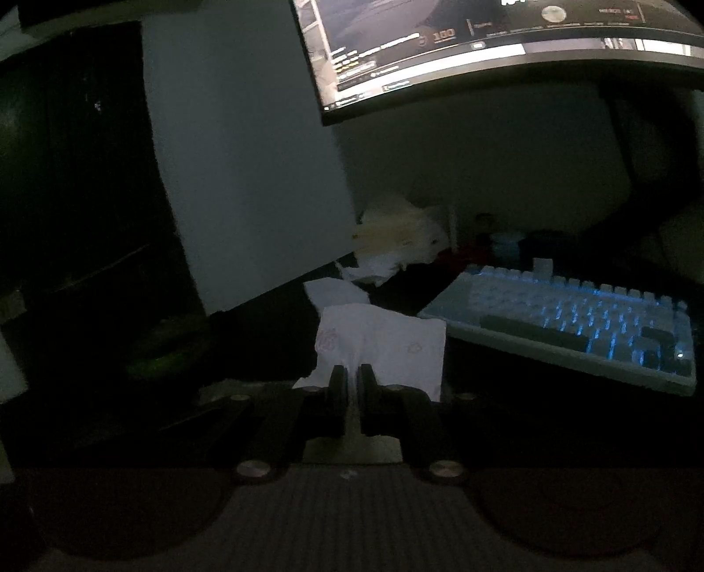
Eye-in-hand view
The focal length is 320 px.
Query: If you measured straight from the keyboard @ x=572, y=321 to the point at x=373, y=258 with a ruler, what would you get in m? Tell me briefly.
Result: Estimated: 0.333 m.
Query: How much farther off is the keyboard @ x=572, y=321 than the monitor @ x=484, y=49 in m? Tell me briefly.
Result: by 0.052 m
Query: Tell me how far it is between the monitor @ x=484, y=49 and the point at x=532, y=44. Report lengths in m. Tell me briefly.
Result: Around 0.045 m, point to point.
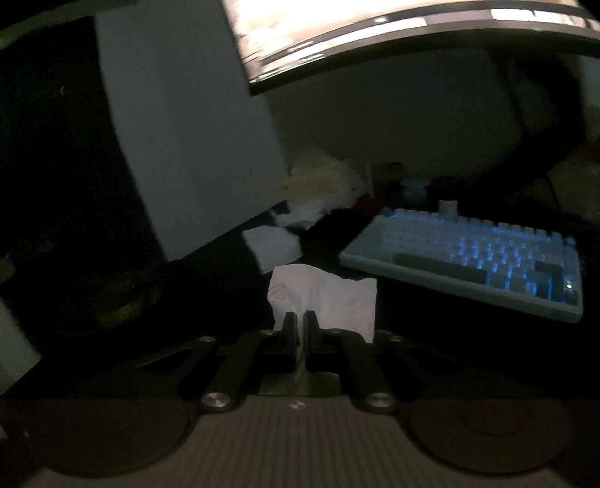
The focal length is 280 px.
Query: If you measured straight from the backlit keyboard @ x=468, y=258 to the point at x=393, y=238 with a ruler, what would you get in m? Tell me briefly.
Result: Estimated: 0.104 m.
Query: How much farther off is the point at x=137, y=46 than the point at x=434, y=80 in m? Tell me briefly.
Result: by 0.390 m
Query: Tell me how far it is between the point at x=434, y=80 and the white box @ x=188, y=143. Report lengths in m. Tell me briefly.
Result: Around 0.896 m, point to point.
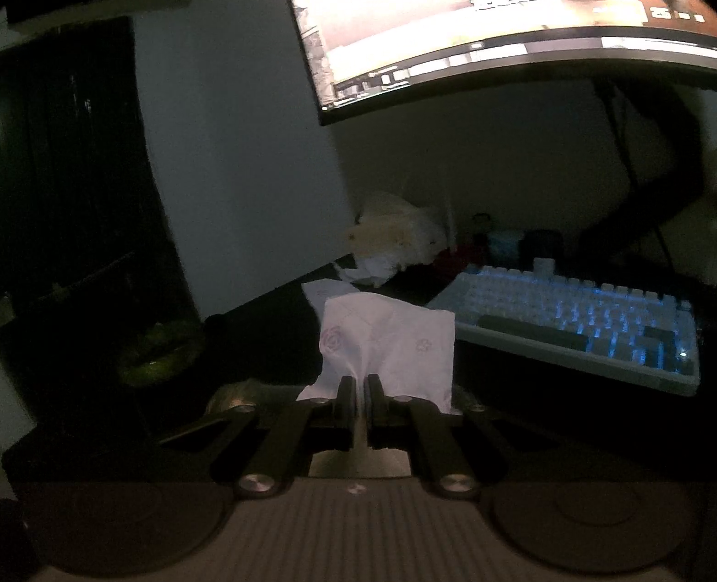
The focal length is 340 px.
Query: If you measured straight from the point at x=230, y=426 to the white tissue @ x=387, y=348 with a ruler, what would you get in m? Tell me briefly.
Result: Estimated: 0.072 m.
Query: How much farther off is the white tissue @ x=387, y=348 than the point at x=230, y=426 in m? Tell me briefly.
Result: by 0.057 m
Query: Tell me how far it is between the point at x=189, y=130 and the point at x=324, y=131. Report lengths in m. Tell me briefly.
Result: Around 0.572 m, point to point.
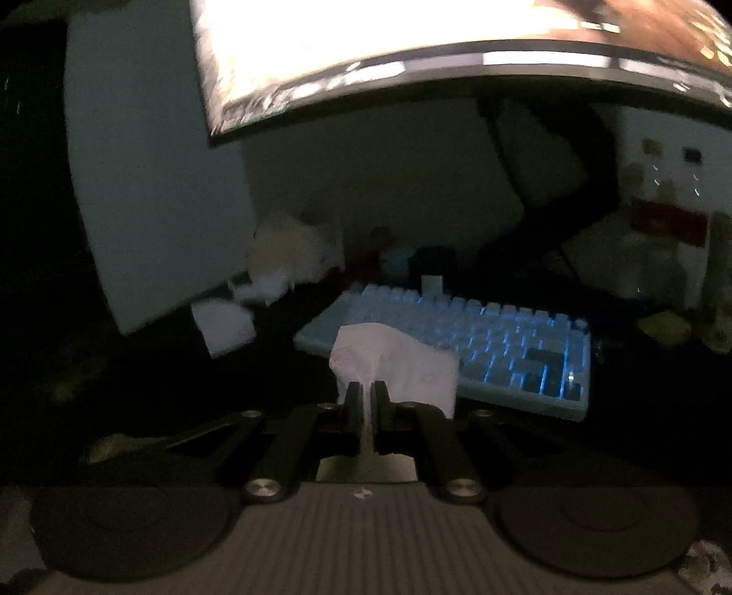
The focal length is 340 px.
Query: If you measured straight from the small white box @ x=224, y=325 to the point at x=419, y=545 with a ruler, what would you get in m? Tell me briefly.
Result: Estimated: 0.401 m.
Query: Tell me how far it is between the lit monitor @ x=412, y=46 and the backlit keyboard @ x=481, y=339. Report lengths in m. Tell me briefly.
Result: Around 0.268 m, point to point.
